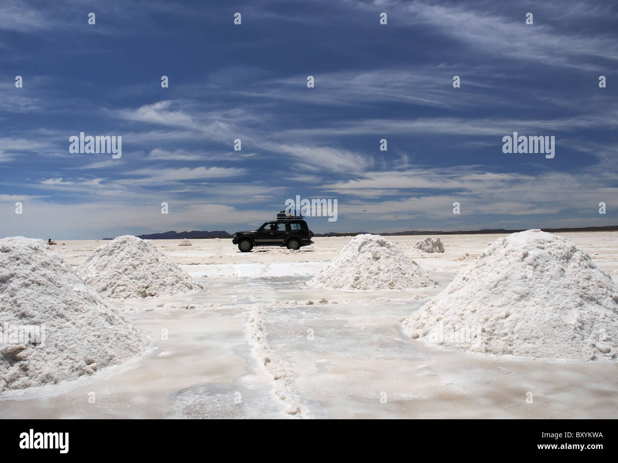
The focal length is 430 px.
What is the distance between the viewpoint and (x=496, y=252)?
262 inches

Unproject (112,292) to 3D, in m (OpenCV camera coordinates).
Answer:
(-4.46, 1.38, 9.87)

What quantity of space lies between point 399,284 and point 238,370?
6.86 meters

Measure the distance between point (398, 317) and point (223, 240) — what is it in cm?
4196

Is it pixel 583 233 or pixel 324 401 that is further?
pixel 583 233

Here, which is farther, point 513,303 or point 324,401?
point 513,303

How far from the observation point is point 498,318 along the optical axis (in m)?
5.45

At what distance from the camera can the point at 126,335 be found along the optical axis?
5320 mm

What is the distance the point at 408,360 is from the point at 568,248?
3.14 meters

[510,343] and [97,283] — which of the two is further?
[97,283]

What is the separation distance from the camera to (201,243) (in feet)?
138

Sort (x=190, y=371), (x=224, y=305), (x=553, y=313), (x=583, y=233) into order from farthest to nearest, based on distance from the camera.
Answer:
(x=583, y=233) → (x=224, y=305) → (x=553, y=313) → (x=190, y=371)

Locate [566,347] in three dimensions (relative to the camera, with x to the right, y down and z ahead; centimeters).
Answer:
(294, 132, 494)

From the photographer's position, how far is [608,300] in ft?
18.4

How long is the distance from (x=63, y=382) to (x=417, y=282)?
8461 mm

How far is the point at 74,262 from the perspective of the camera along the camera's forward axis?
20.4 meters

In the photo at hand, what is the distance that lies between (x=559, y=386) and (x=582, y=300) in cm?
198

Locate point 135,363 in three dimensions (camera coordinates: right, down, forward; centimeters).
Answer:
(-191, 146, 479)

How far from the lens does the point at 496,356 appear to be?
4969 mm

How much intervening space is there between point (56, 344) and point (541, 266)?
6.00 meters

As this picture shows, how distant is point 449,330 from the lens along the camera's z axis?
5.60 metres

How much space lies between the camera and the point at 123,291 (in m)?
9.85
